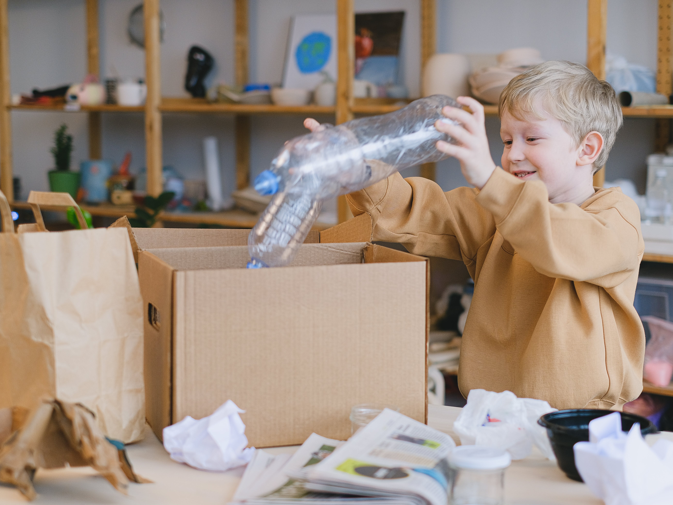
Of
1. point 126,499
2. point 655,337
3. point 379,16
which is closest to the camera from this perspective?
point 126,499

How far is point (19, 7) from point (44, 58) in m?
0.29

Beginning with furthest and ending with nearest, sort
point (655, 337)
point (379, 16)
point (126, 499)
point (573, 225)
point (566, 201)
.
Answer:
1. point (379, 16)
2. point (655, 337)
3. point (566, 201)
4. point (573, 225)
5. point (126, 499)

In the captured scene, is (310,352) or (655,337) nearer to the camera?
(310,352)

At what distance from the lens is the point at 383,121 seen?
3.83ft

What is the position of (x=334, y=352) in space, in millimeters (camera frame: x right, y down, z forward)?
(-2, 112, 778)

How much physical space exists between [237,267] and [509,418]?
411mm

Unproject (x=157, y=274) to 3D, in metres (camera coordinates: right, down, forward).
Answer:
(-0.20, 0.02, 0.78)

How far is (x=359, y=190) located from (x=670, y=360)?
151 cm

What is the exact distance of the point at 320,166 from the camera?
2.98ft

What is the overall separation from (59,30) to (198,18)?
0.84 metres

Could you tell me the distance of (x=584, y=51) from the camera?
2488mm

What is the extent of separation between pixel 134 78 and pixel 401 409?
283 cm

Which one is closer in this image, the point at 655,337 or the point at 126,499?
the point at 126,499

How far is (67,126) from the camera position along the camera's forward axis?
3.54m

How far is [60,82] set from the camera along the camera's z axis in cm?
358

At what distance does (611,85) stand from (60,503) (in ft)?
5.16

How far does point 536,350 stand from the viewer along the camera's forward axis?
1030 millimetres

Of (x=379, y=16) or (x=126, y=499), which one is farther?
(x=379, y=16)

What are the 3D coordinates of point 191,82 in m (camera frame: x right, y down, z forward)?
(-0.64, -0.75, 3.06)

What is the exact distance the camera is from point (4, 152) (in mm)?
3257

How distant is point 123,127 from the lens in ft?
11.3

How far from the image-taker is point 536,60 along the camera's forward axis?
7.31 ft
